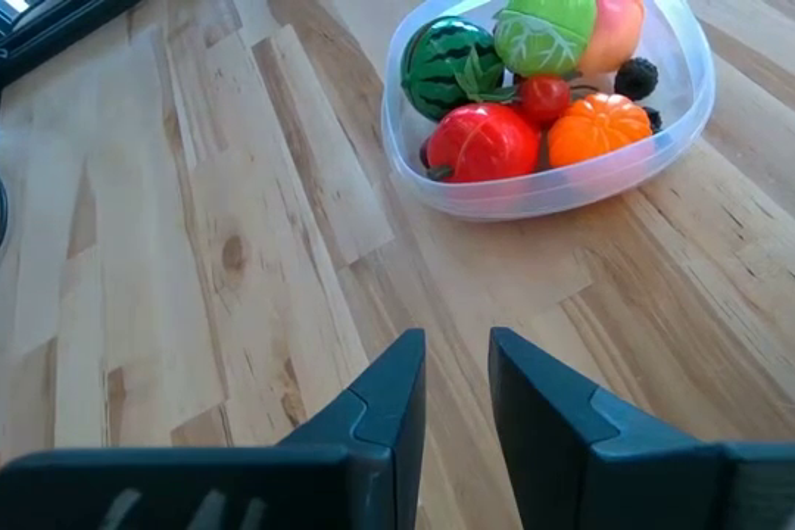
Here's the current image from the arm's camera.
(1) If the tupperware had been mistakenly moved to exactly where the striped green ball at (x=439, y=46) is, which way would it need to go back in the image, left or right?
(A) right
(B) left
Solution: A
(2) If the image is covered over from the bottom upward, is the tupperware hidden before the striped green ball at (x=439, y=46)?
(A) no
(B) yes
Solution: B
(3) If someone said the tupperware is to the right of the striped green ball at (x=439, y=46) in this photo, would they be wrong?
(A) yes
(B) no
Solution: B
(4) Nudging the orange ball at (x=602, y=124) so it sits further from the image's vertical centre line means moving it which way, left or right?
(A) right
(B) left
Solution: A
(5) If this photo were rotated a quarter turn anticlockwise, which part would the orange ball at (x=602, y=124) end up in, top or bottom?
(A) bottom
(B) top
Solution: B
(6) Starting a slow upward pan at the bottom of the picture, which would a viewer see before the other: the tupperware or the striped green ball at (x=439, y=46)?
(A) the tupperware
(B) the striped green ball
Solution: A
